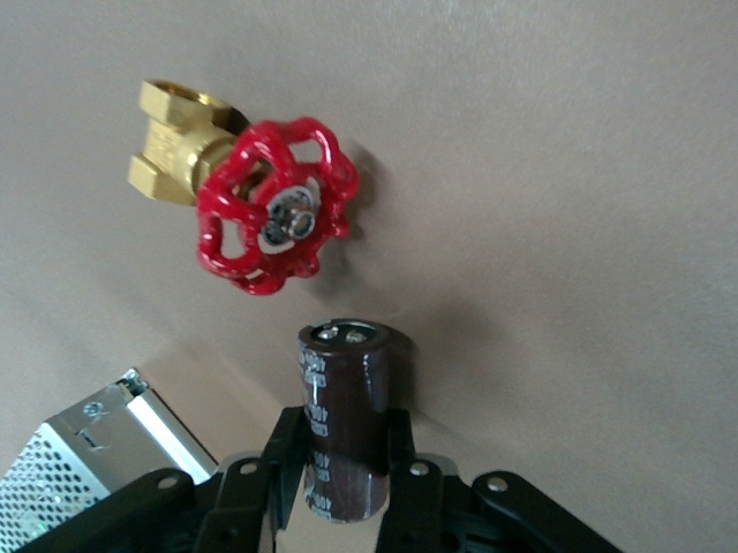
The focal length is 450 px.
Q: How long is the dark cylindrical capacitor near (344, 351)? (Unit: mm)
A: 66 mm
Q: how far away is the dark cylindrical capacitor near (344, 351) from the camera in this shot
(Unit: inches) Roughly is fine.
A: 5 in
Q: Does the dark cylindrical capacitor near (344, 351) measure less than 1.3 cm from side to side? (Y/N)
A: N
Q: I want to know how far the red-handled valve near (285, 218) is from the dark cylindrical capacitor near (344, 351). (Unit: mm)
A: 43 mm
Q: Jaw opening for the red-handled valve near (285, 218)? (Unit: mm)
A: 47 mm
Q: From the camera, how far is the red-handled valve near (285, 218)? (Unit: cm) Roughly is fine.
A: 12 cm
